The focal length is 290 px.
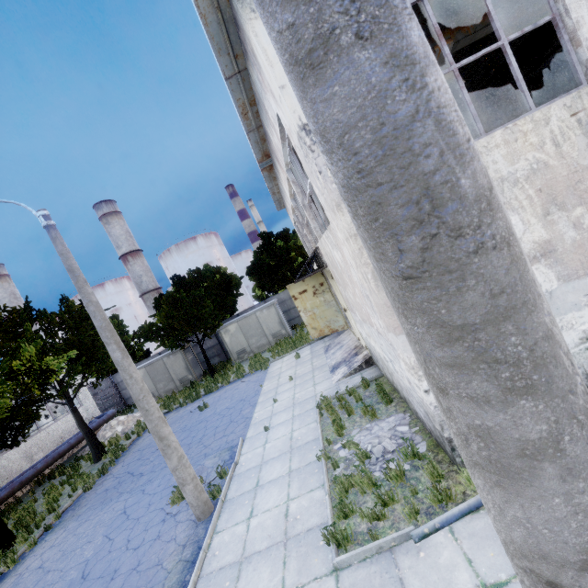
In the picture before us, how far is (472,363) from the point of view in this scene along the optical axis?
77cm

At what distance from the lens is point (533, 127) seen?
4.93 m

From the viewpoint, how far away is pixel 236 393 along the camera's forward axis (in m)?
17.1

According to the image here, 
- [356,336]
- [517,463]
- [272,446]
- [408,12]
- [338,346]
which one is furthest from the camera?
[338,346]

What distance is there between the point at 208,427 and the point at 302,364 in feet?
18.9

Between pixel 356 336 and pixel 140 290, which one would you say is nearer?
pixel 356 336

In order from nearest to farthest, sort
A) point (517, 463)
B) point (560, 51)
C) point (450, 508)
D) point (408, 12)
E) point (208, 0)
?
1. point (408, 12)
2. point (517, 463)
3. point (450, 508)
4. point (208, 0)
5. point (560, 51)

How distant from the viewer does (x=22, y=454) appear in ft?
62.7

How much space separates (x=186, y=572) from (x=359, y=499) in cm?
409

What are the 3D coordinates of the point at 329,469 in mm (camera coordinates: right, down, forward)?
(884, 4372, 7344)

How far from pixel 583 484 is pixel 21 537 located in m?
18.0

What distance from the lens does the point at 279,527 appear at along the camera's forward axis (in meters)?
6.32

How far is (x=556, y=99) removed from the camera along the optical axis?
16.5ft

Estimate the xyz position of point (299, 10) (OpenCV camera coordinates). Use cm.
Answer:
(1, -71, 74)

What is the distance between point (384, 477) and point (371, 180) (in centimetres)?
716

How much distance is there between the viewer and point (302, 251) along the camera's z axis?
2986cm

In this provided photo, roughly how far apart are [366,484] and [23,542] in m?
14.4

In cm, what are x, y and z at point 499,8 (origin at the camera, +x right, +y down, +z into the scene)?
(521, -724, 746)

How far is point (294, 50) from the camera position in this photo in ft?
2.60

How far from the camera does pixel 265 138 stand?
11289 mm

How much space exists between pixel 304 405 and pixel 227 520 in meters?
4.77

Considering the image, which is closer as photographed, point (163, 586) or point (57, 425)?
point (163, 586)

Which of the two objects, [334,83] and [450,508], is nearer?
[334,83]
